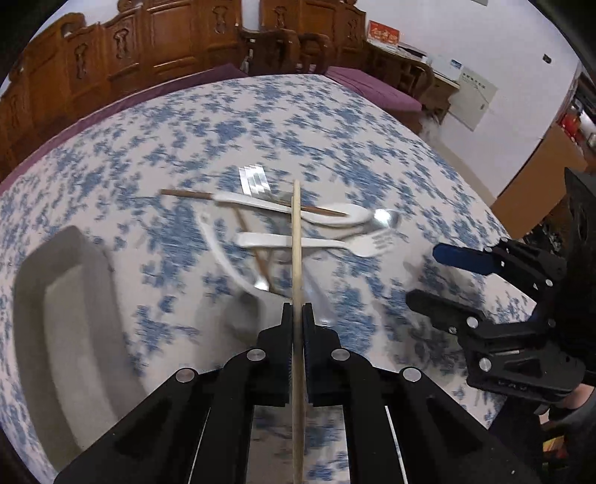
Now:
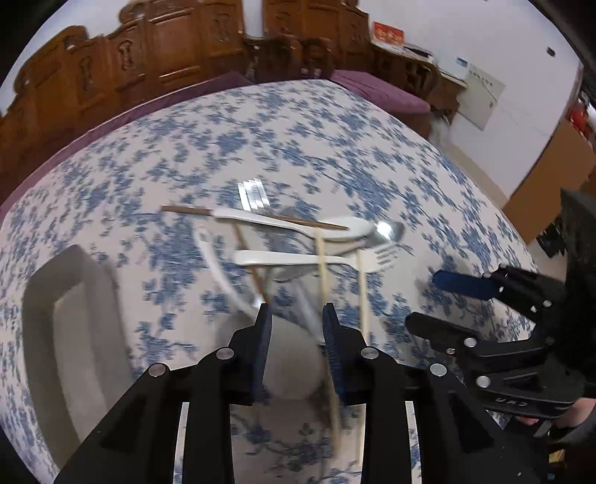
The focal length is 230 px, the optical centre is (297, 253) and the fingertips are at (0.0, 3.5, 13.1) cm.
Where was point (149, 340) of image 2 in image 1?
[148, 324]
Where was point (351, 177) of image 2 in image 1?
[347, 167]
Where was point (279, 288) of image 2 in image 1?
[281, 270]
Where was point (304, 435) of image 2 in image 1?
[311, 418]
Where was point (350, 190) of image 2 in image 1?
[347, 180]
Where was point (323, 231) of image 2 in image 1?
[323, 217]
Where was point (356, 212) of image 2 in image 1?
[354, 200]
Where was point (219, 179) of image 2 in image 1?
[218, 165]
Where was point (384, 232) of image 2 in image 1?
[381, 219]
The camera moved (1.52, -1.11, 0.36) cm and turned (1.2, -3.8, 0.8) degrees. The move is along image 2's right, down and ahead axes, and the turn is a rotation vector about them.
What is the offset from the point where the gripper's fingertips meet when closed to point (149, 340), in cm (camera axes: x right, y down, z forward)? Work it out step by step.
Match in image 1: (148, 324)
Lens distortion: too large to triangulate
Depth ≈ 15.7 cm
Right of the camera ≈ -12.8 cm
Down from the camera ≈ 7.5 cm
Offset = (right, down, depth) - fingertips = (-12.8, 7.5, 15.7) - (0.0, 3.5, 13.1) = (-12.8, 4.0, 2.6) cm
Between the fingers? no
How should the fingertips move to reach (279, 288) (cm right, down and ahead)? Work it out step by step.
Match in image 1: (281, 270)
Lens distortion: small
Without the rotation = (281, 270) rotated by (-1.2, 3.8, -0.8) degrees = (297, 275)
Disparity in x = 297 - 279 = 18 px
Pixels from centre = 297 - 297 = 0 px
Depth = (focal length * move right - pixels from centre * move ahead) / disparity = (230 * 1.52 - 0 * 0.36) / 18 = (349.6 - 0) / 18 = 349.6 / 18 = 19.4 cm
Right of the camera = (x - centre x) * depth / focal length = (279 - 297) * 19.4 / 230 = -1.5 cm
Down from the camera = (y - centre y) * depth / focal length = (288 - 253) * 19.4 / 230 = 3.0 cm
Offset = (right, down, depth) - fingertips = (-1.5, 3.0, 19.4) - (0.0, 3.5, 13.1) = (-1.5, -0.5, 6.3) cm
Between the fingers? no
